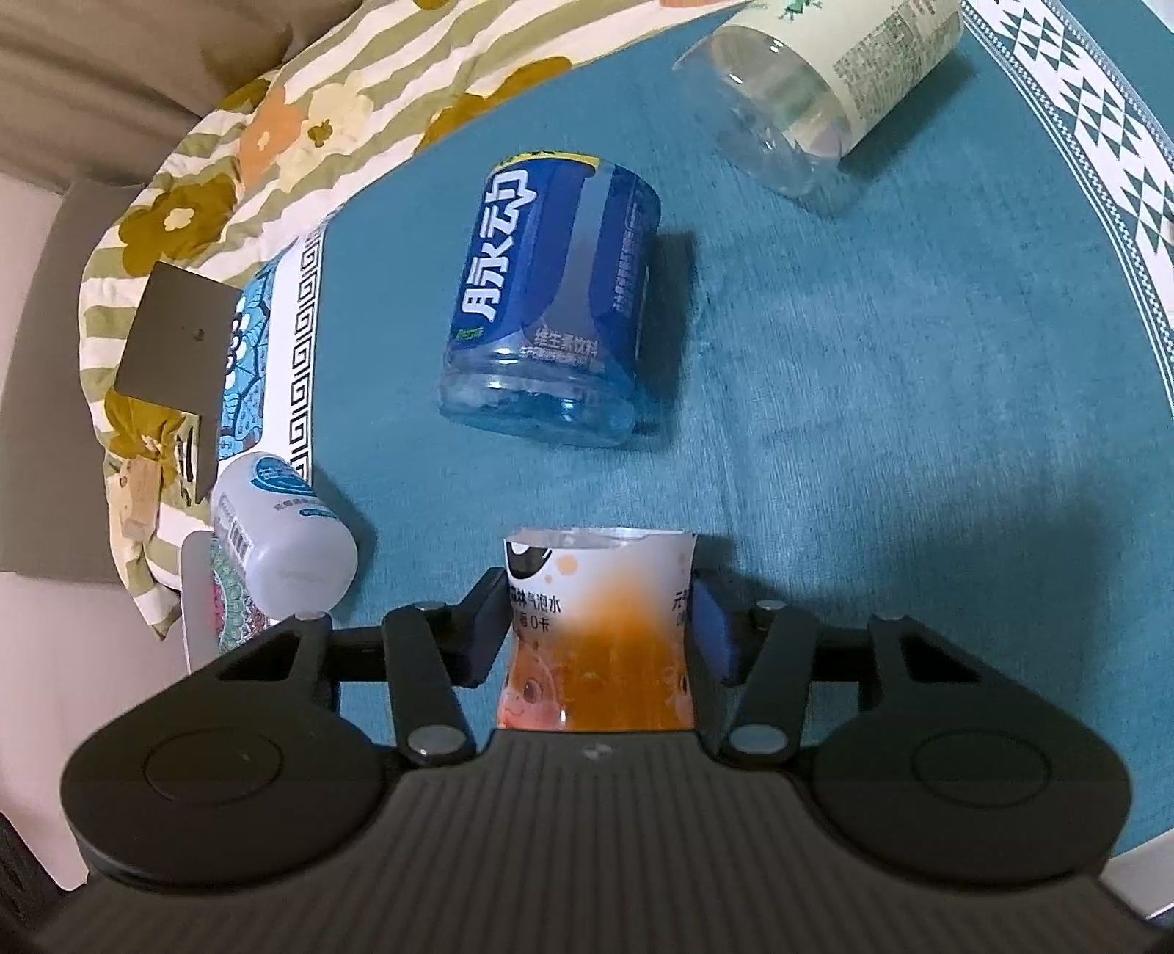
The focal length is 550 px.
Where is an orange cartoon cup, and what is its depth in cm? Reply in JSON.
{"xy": [601, 597], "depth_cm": 11.8}
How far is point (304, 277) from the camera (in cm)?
32.1
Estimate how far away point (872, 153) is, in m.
0.162
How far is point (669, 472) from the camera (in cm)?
18.5
